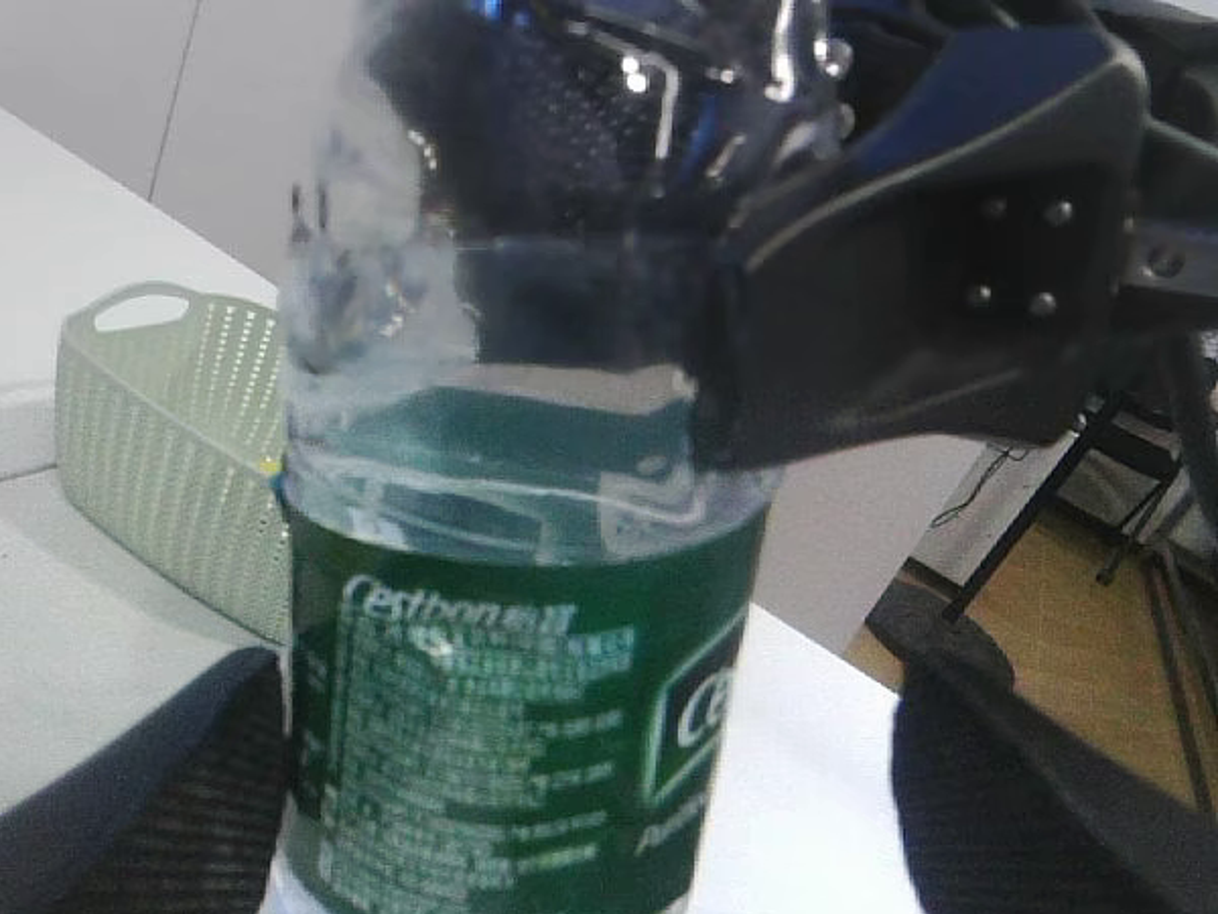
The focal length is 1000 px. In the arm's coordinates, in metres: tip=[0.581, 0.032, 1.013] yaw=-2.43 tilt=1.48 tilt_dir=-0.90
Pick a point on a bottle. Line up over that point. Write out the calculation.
Bottle: pixel (510, 754)
Spot straight below the gripper: (589, 718)
Offset right in the image ≈ -0.013 m
Offset up in the image ≈ -0.020 m
Image right, in the arm's axes = (cos(yaw), sin(yaw)) = (cos(-2.43), sin(-2.43)) = (-0.757, -0.653)
Image up, in the arm's axes = (-sin(yaw), cos(yaw)) = (0.653, -0.757)
Move = offset right * image right + offset up * image up = -0.013 * (-0.757, -0.653) + (-0.020) * (0.653, -0.757) = (-0.003, 0.024) m
New position = tip + move = (0.581, 0.032) + (-0.003, 0.024) = (0.578, 0.056) m
Length of the move = sqrt((-0.003)^2 + 0.024^2) = 0.024 m
Lined up to begin with (within 0.02 m)? 0.024 >= 0.02, so no
